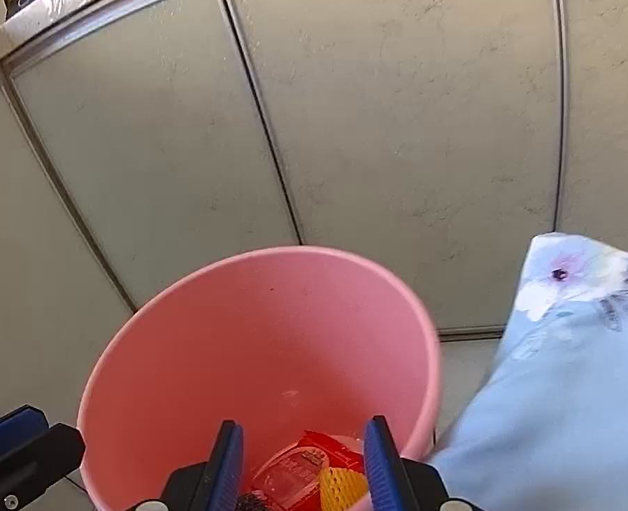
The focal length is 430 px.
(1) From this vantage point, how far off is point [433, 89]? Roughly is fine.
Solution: Point [433, 89] sits about 0.49 meters away.
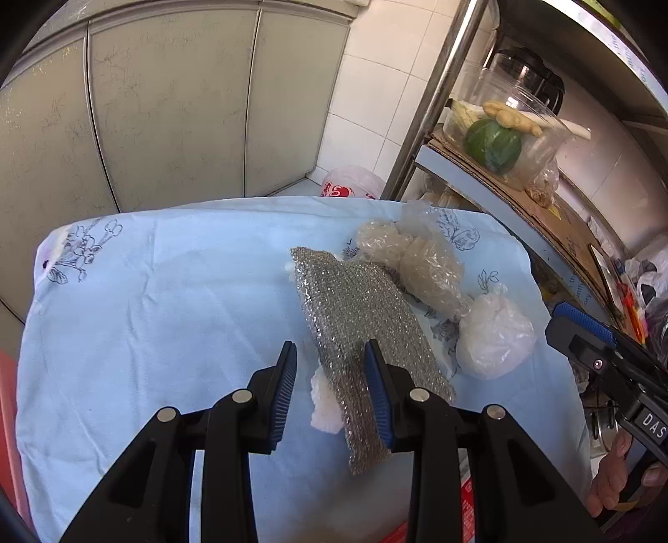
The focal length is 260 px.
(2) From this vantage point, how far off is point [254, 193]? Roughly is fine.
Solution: Point [254, 193] sits about 0.82 meters away.
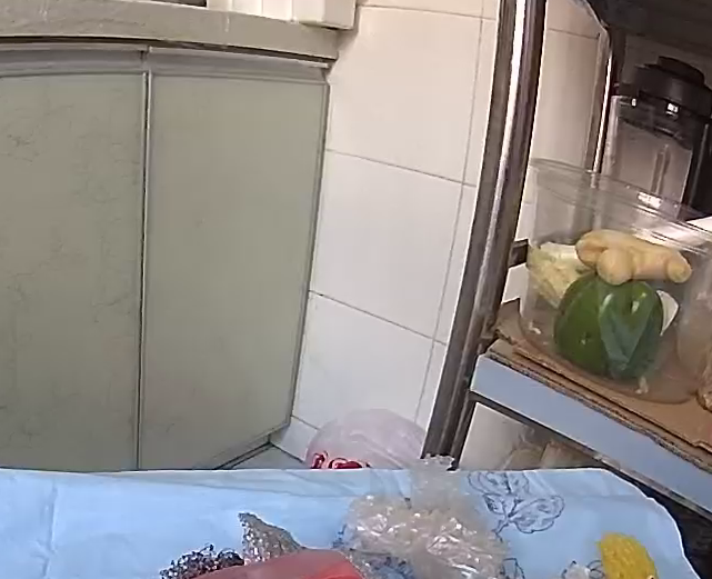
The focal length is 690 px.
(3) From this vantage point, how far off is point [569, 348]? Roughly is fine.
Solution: Point [569, 348] sits about 0.56 meters away.
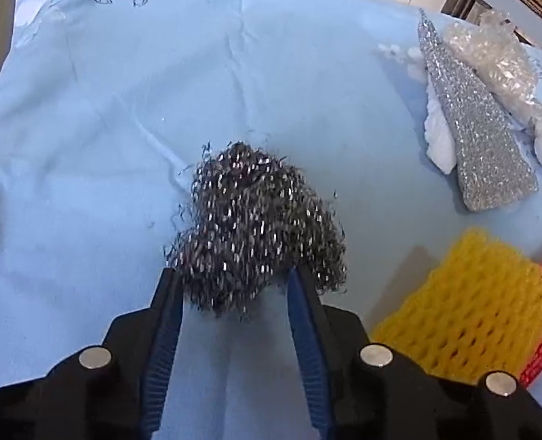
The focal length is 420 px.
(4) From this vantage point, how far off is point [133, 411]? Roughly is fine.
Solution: Point [133, 411] sits about 0.07 meters away.
